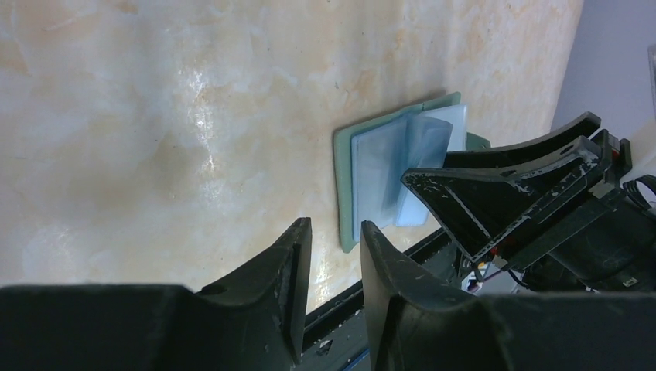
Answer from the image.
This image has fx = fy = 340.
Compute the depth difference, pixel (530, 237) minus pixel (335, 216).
-2.2 inches.
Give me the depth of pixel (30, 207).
5.1 inches.
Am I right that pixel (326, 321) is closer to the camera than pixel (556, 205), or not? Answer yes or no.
No.
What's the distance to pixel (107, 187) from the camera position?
5.7 inches.
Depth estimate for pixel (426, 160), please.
10.8 inches.
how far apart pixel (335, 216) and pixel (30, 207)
7.0 inches.
